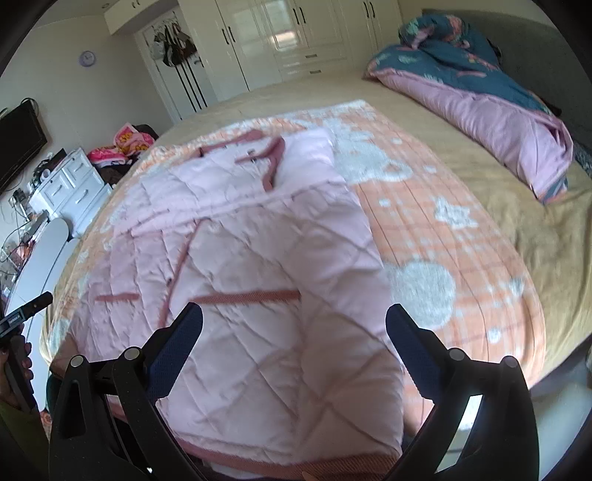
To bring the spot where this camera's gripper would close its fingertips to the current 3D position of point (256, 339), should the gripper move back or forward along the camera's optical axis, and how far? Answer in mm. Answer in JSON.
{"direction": "forward", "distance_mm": 73}

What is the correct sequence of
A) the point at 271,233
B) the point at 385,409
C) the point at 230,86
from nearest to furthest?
the point at 385,409 < the point at 271,233 < the point at 230,86

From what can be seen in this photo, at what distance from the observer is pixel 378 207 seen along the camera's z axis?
0.32 meters

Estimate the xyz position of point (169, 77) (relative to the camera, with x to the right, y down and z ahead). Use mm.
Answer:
(-1809, -2406, 2253)

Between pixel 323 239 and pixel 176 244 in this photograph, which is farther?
pixel 176 244

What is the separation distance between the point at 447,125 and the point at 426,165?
289mm

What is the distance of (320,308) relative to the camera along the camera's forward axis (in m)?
0.21

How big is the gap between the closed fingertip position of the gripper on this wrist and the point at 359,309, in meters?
0.09

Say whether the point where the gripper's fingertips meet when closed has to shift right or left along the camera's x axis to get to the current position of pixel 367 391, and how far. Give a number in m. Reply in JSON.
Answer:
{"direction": "right", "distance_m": 0.049}

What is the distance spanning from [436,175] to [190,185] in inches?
17.52

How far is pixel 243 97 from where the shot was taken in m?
1.32

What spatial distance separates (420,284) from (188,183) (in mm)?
406

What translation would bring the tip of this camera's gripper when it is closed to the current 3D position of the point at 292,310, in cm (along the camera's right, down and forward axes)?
(-0.3, 3.0, 8.7)

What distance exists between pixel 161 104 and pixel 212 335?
373.7cm

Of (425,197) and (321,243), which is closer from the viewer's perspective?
(321,243)

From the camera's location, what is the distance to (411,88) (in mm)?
608

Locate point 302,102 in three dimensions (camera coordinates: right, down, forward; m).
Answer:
(0.035, -0.596, 0.830)

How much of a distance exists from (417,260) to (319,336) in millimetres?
145

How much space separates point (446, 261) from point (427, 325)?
86mm

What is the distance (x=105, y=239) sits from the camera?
496 mm

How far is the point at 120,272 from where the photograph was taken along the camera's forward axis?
331mm

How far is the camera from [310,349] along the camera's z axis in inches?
7.13

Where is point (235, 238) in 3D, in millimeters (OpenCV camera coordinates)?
(-83, -6, 314)

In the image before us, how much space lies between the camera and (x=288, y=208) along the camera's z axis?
326mm

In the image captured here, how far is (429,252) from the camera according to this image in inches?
9.45

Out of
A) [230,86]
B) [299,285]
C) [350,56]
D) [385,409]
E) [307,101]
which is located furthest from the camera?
[230,86]

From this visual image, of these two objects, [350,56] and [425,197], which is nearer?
[425,197]
